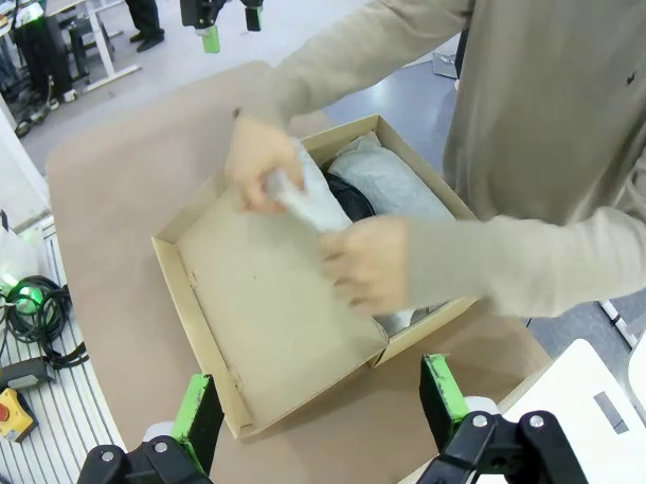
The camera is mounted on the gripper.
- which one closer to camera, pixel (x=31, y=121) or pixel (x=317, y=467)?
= pixel (x=317, y=467)
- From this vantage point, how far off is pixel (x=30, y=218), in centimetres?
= 87.2
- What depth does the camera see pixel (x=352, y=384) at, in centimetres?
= 49.6
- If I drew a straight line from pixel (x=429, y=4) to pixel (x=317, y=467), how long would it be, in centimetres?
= 61.8
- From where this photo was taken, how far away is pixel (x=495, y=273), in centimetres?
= 30.1
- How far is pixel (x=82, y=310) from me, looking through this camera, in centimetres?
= 53.5
